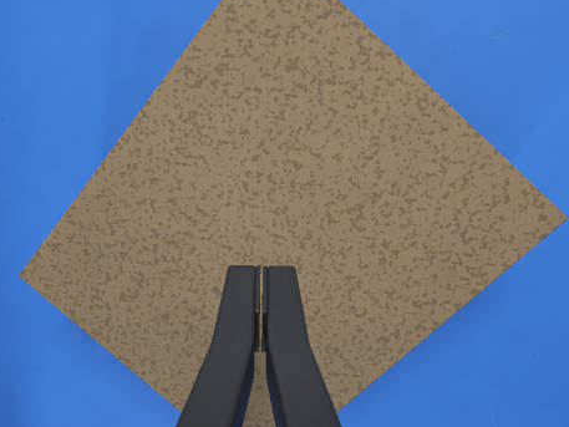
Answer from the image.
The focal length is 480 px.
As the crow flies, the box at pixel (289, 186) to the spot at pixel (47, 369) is 23 cm.
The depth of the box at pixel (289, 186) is 18 cm.
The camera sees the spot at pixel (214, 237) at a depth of 19 cm.
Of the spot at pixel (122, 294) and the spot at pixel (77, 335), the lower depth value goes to the spot at pixel (122, 294).
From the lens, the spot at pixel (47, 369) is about 30 cm away.
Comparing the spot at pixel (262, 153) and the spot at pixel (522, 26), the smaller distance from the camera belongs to the spot at pixel (262, 153).
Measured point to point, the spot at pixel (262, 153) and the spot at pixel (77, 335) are 20 cm apart.
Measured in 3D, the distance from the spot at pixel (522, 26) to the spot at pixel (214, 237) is 18 cm.
